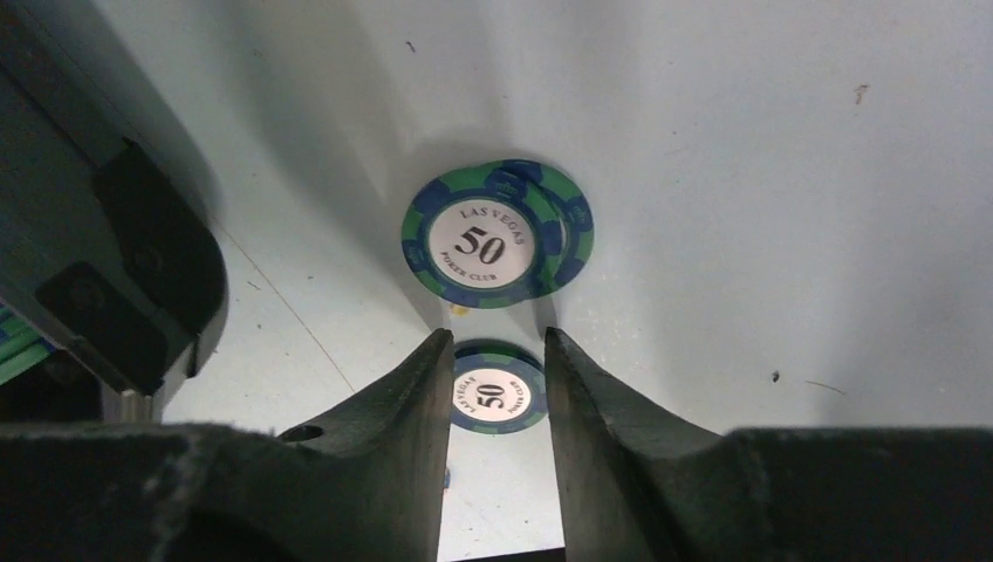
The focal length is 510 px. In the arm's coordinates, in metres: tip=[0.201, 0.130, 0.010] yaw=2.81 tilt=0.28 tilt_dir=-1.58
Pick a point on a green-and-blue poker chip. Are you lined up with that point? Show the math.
Green-and-blue poker chip: pixel (498, 397)
Spot straight below the gripper: (499, 336)
Offset right in the picture ≈ 0.000 m
Offset up in the picture ≈ -0.025 m
Picture right, in the arm's axes = (cos(yaw), sin(yaw)) = (cos(2.81), sin(2.81)) = (-0.946, 0.326)
Picture up, in the arm's axes = (-sin(yaw), cos(yaw)) = (-0.326, -0.946)
Move = offset right · picture right + offset up · picture up = 0.000 · (-0.946, 0.326) + (-0.025) · (-0.326, -0.946) = (0.008, 0.024) m
New position = tip + move = (0.201, 0.130) + (0.008, 0.024) = (0.209, 0.154) m
Length of the move = √(0.008² + 0.024²) = 0.025 m
Lined up (within 0.02 m)? 0.025 ≥ 0.02, so no
